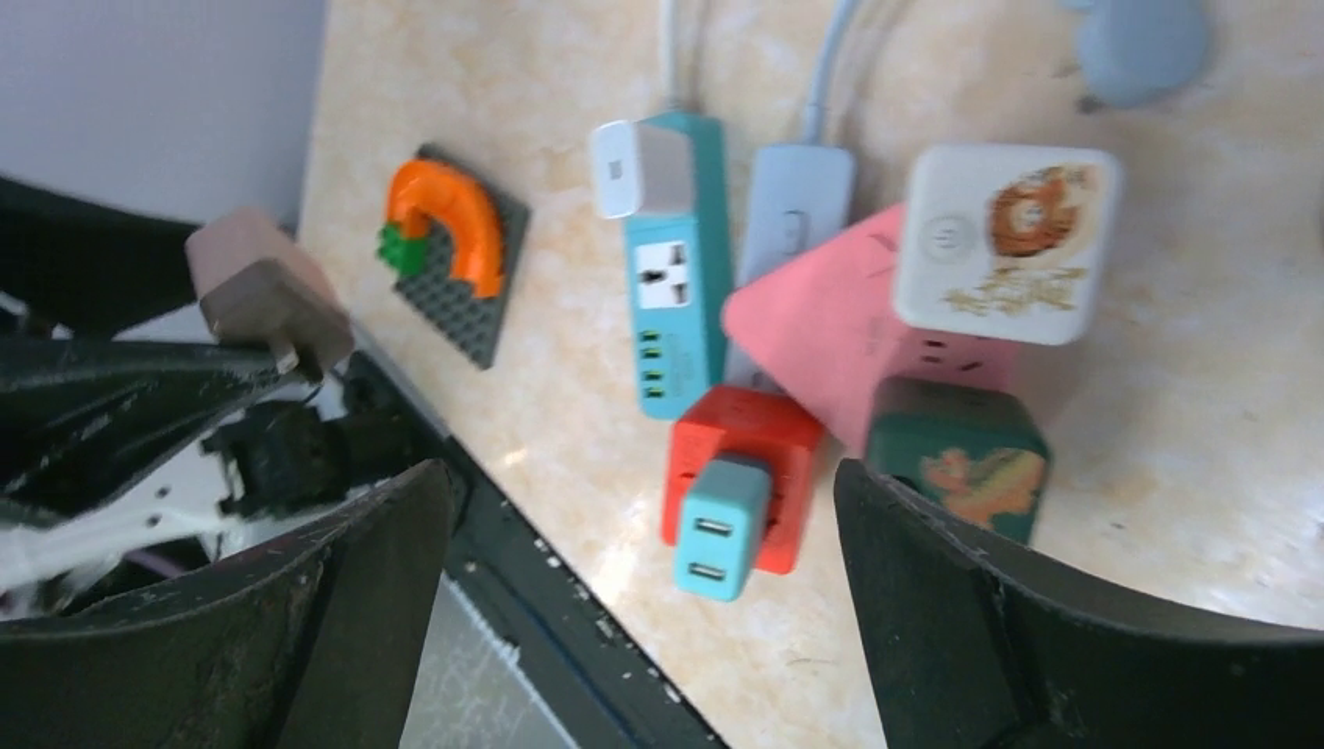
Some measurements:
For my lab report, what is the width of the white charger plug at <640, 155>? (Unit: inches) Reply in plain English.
The estimated width of the white charger plug at <640, 155> is 1.9 inches.
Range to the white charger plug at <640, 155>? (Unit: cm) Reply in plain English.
In camera coordinates, the white charger plug at <640, 155> has a depth of 30.4 centimeters.
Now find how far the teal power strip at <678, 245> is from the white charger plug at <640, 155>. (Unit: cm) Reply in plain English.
The vector from the white charger plug at <640, 155> to the teal power strip at <678, 245> has a length of 5.7 centimeters.
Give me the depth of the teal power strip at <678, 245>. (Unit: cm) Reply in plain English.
In this image, the depth of the teal power strip at <678, 245> is roughly 34.7 centimeters.
